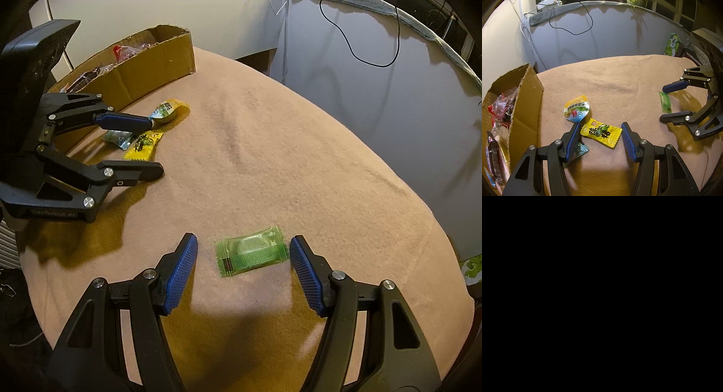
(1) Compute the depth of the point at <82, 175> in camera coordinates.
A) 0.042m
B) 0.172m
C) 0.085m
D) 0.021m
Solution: C)
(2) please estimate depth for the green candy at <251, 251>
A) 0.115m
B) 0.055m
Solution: A)
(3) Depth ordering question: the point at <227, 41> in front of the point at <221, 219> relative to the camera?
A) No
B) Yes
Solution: A)
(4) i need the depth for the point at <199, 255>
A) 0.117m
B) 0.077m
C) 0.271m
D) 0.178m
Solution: A)
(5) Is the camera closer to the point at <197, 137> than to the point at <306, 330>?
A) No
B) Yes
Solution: A)
